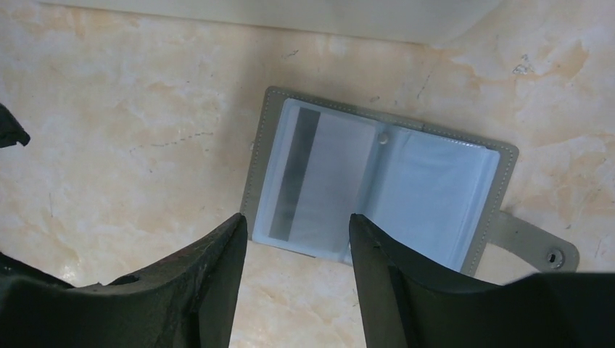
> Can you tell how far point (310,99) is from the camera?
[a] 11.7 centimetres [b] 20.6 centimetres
[b] 20.6 centimetres
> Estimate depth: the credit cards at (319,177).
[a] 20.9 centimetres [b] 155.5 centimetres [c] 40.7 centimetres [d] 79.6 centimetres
[a] 20.9 centimetres
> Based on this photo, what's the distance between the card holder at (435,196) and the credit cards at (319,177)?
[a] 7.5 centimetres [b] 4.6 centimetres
[a] 7.5 centimetres
